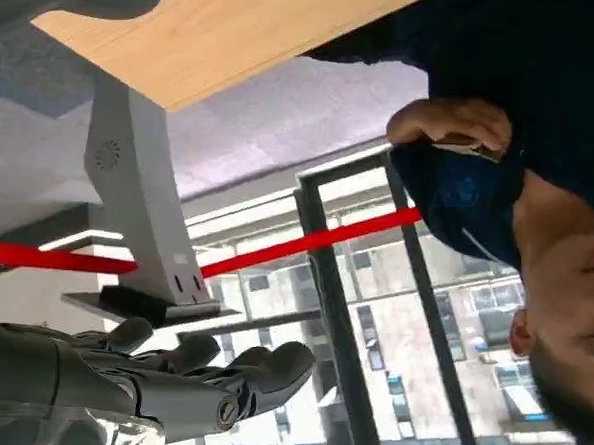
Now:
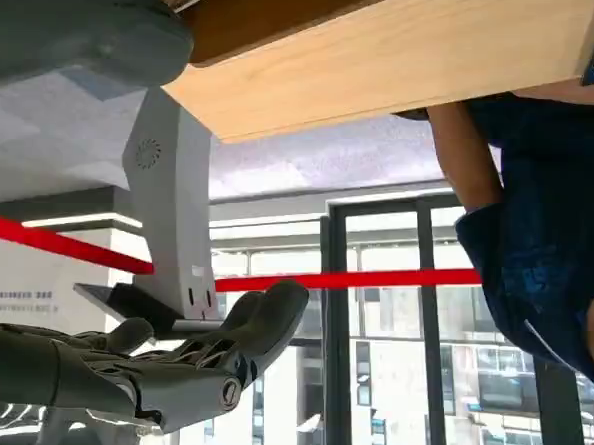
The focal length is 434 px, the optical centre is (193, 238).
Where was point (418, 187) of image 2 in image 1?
[379, 142]
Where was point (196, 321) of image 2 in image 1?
[188, 306]
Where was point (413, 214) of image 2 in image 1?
[381, 170]
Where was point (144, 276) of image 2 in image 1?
[129, 274]
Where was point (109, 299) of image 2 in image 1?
[100, 302]
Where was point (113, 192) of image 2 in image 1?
[87, 210]
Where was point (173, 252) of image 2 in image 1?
[152, 246]
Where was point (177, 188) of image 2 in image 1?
[144, 182]
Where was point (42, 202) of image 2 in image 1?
[20, 234]
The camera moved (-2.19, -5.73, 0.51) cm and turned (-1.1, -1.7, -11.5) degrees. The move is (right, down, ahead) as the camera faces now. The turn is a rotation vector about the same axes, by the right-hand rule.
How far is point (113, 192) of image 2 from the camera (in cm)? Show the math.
Same point in image 1: (87, 210)
Lens distortion: small
Corrected for the turn = (87, 210) rotated by (1.1, 1.7, 11.5) degrees = (109, 183)
Shift in y = 183 - 192 = -9 px, too small to triangulate
Depth ≈ 274.7 cm
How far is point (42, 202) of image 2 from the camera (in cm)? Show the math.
Same point in image 1: (20, 234)
Lens distortion: small
Corrected for the turn = (20, 234) rotated by (1.1, 1.7, 11.5) degrees = (40, 193)
Shift in y = 193 - 202 = -9 px, too small to triangulate
Depth ≈ 285.1 cm
